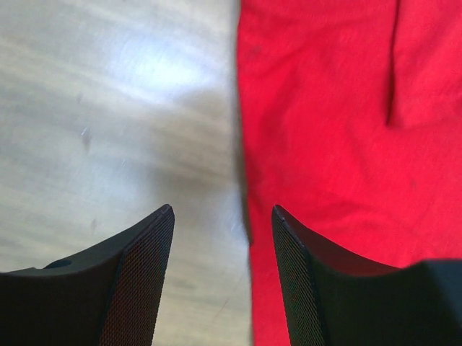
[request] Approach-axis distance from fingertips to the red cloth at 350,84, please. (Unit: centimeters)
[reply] Something like 8.4cm.
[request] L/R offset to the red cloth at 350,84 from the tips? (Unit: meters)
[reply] Should be 0.084m to the right.
